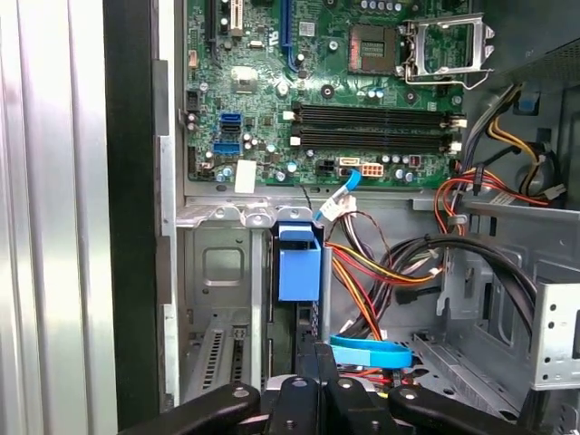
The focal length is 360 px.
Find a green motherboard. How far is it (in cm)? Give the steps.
Position in the image: (296, 91)
Edge pixels: (187, 93), (461, 93)
Apparent size = 461 - 187 = 274 px
Physical size ≈ 24.3 cm
Distance = focal length * physical size / apparent size = 360 * 24.3 / 274 = 31.9 cm
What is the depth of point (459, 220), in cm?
30.5
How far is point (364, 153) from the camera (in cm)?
31.7
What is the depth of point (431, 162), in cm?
32.8
